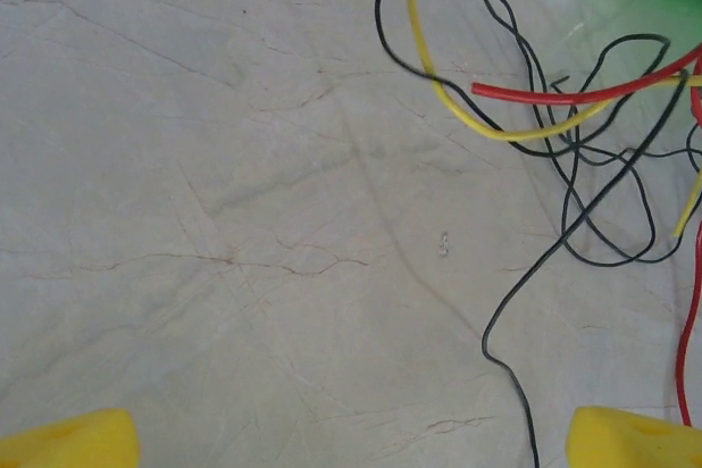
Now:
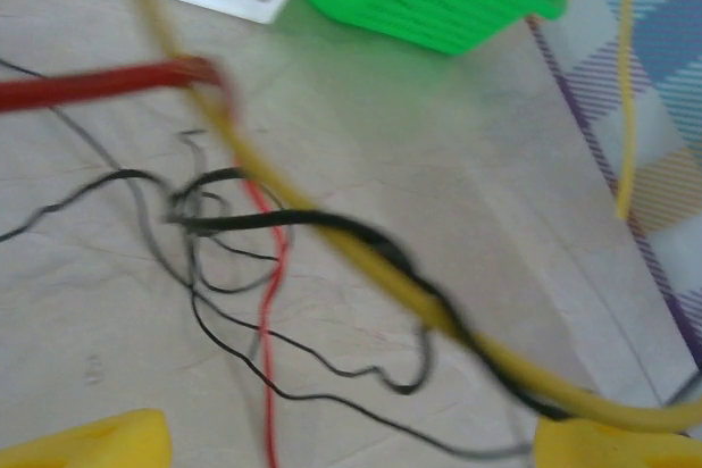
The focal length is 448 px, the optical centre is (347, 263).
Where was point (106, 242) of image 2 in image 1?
[463, 139]
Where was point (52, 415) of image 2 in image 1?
[415, 270]
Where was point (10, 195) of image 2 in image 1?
[404, 79]
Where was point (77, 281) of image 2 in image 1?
[441, 165]
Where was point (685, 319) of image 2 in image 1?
out of view
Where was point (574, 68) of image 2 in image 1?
out of view
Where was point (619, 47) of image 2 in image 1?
out of view
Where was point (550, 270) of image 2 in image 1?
out of view
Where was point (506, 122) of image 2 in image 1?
out of view
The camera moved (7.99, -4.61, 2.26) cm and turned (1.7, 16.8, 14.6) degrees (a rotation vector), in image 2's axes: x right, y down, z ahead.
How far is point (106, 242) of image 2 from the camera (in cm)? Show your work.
Match in image 1: (463, 139)
Lens distortion: small
With the camera's turn undone = (463, 139) rotated by (-1.7, -16.8, -14.6) degrees = (298, 148)
Disparity in x = 298 - 106 = 192 px
Pixels from centre = 298 - 347 = -49 px
Depth = (focal length · move right - pixels from centre · move ahead) / disparity = (448 · 7.99 - (-49) · 2.26) / 192 = (3579.52 - (-110.74)) / 192 = 3690.26 / 192 = 19.2 cm
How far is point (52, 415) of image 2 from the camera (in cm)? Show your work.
Match in image 1: (415, 270)
Lens distortion: small
With the camera's turn undone = (415, 270) rotated by (-1.7, -16.8, -14.6) degrees = (285, 283)
Disparity in x = 285 - 52 = 233 px
Pixels from centre = 285 - 347 = -62 px
Depth = (focal length · move right - pixels from centre · move ahead) / disparity = (448 · 7.99 - (-62) · 2.26) / 233 = (3579.52 - (-140.12)) / 233 = 3719.64 / 233 = 16.0 cm
